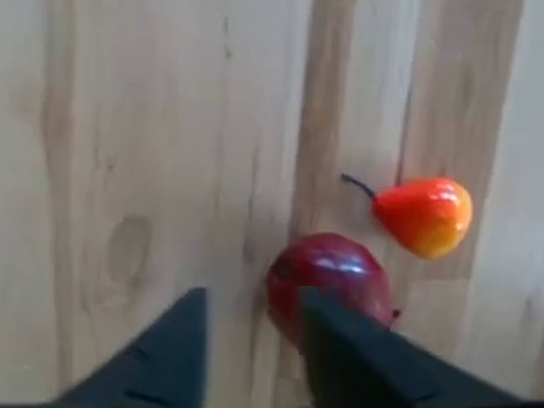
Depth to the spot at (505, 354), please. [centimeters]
23.4 cm
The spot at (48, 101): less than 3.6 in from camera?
Nope
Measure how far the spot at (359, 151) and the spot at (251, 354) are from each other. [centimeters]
9.7 cm
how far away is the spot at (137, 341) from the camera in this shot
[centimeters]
7.3 cm
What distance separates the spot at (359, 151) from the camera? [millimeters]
196 mm
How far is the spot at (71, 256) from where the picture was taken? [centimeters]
17.4 cm
